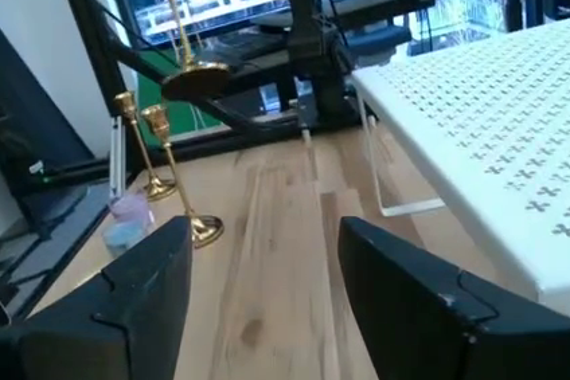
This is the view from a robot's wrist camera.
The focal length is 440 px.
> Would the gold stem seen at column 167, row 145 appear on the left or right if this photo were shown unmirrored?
left
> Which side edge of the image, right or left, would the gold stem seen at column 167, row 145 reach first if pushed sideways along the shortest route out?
left
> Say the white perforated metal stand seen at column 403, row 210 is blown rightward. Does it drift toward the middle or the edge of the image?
the edge
